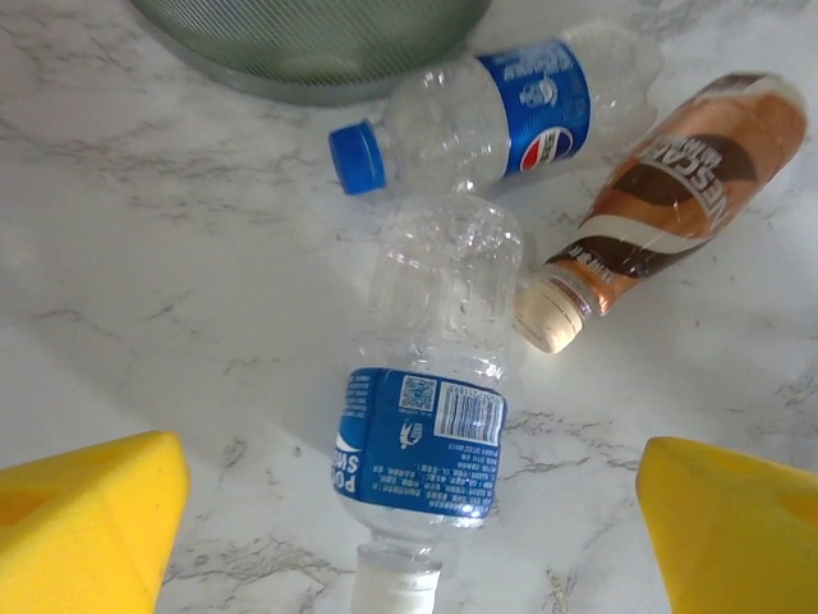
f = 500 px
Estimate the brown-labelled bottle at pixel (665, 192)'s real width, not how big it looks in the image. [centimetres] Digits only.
5.2

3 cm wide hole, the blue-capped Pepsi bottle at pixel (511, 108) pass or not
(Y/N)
N

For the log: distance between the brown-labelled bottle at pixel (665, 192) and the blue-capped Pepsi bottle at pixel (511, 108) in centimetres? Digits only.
7.8

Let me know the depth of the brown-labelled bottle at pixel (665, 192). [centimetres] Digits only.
21.9

